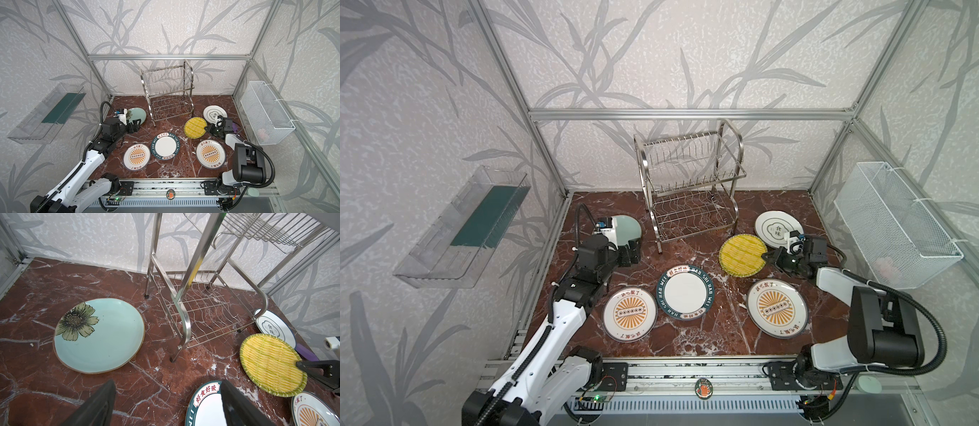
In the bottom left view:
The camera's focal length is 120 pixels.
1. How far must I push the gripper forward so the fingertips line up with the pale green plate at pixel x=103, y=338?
Estimated 7.5 inches.
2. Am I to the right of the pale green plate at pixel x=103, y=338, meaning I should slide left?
yes
